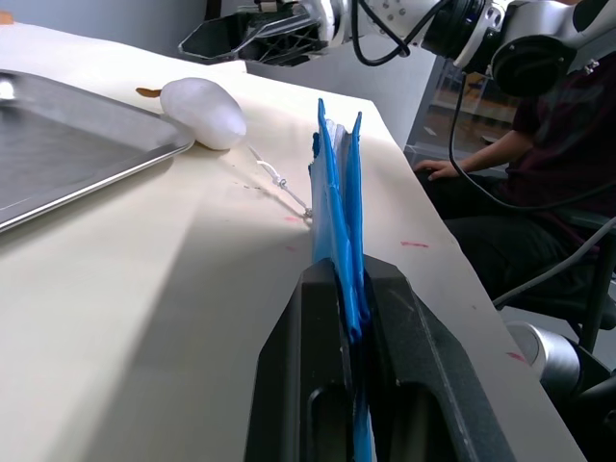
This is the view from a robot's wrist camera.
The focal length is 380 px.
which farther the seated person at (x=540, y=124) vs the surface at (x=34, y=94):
the seated person at (x=540, y=124)
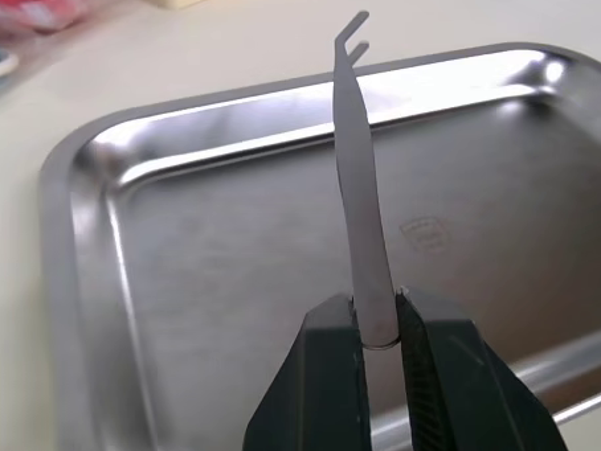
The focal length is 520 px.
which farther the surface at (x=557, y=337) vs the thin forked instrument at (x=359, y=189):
the surface at (x=557, y=337)
